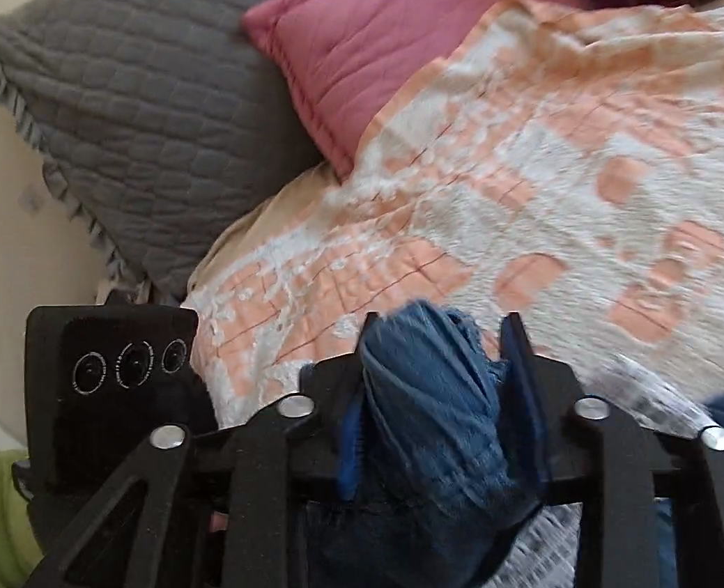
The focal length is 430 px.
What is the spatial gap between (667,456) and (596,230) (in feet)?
0.876

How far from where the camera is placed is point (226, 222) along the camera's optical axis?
648mm

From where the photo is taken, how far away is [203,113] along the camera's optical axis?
1.910ft

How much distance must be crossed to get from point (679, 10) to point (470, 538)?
56.8 centimetres

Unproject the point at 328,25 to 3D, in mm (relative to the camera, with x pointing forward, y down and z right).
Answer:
(525, -376, -62)

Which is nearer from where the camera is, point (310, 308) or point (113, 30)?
point (310, 308)

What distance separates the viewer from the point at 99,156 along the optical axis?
554 millimetres

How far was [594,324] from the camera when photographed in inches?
9.59

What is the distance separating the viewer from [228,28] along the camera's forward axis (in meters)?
0.552

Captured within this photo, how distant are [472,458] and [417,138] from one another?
0.439m

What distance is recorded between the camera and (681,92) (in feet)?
1.004

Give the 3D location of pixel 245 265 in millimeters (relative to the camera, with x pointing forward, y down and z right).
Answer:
(515, -31, -144)

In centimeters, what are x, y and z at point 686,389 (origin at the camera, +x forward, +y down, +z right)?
(18.1, 6.1, 17.0)

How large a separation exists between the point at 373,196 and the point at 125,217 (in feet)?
1.365

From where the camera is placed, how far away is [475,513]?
0.088 meters

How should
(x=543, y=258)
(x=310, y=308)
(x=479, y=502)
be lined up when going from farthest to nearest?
1. (x=310, y=308)
2. (x=543, y=258)
3. (x=479, y=502)

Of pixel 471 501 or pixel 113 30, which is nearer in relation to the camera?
pixel 471 501

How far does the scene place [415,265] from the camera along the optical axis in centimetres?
37.8

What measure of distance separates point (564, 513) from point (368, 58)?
0.545 meters

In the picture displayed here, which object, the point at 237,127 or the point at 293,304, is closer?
the point at 293,304

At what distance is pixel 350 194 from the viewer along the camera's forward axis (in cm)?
48.9

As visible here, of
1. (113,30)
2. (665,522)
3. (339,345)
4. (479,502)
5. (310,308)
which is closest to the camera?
(479,502)

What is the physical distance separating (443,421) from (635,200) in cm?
28.5
